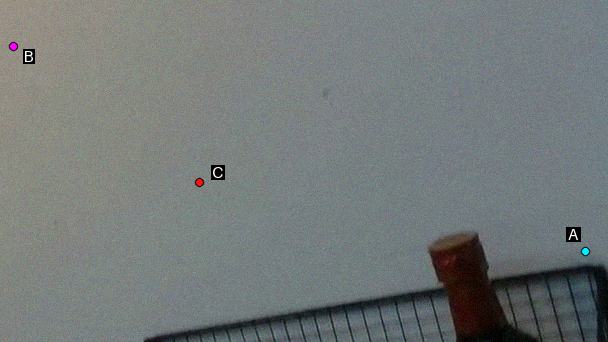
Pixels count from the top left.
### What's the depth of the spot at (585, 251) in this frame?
608 millimeters.

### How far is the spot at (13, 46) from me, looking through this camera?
680 millimeters.

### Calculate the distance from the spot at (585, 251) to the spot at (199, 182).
255 millimeters.

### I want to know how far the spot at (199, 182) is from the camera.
669 millimeters.

